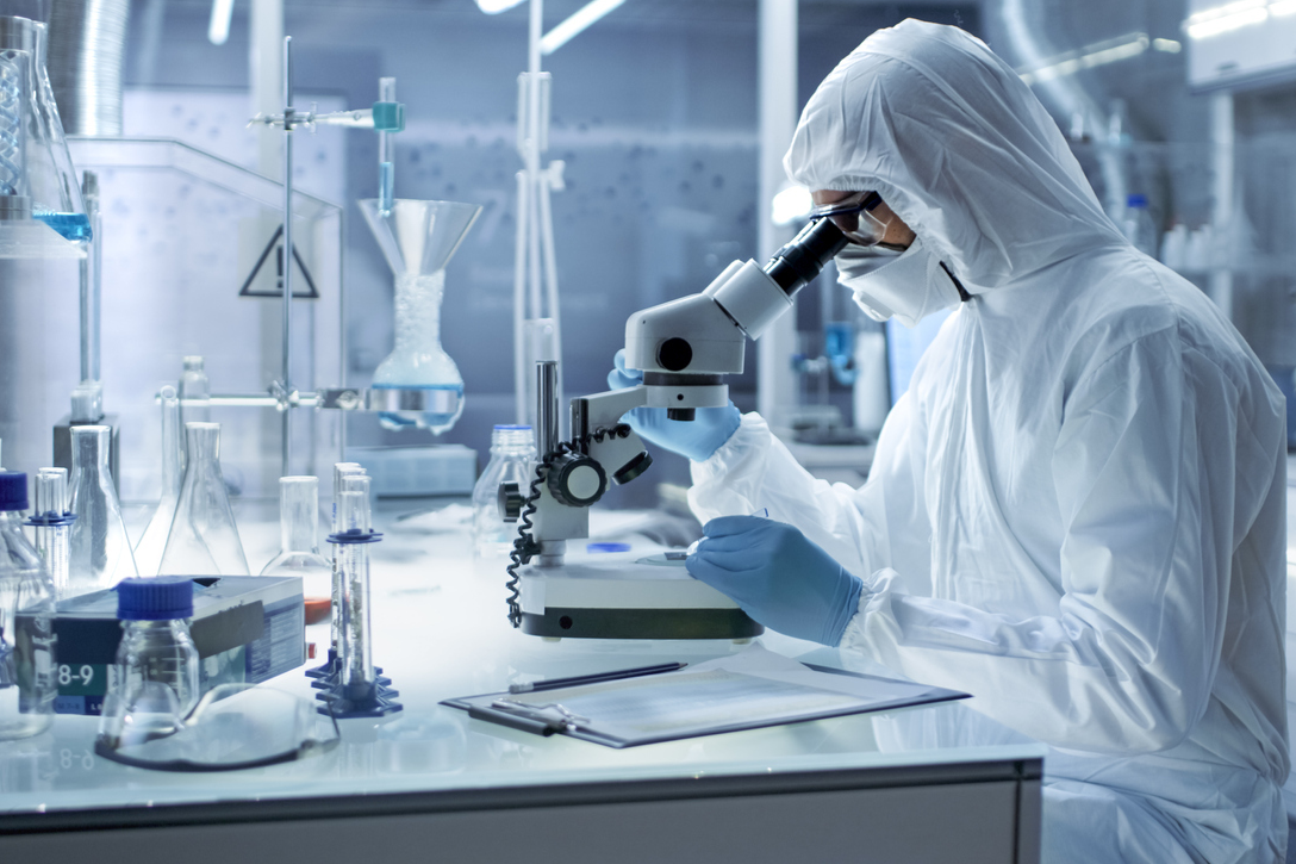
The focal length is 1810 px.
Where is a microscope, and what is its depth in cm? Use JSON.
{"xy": [621, 457], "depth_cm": 122.8}
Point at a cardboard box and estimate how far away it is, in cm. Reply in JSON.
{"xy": [216, 627], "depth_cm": 105.1}
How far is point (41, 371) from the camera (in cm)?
154.8
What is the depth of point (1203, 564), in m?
1.156
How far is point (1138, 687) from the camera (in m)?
1.127
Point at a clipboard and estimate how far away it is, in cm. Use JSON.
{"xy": [698, 700], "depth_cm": 107.8}
